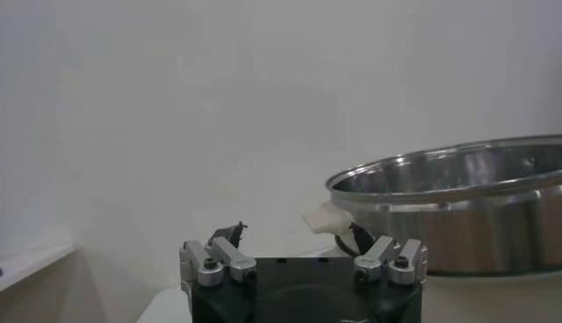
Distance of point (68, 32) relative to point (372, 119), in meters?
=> 0.723 meters
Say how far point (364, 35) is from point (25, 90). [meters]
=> 0.785 meters
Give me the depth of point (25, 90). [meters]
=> 0.636 meters
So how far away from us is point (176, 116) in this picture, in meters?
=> 0.672 meters
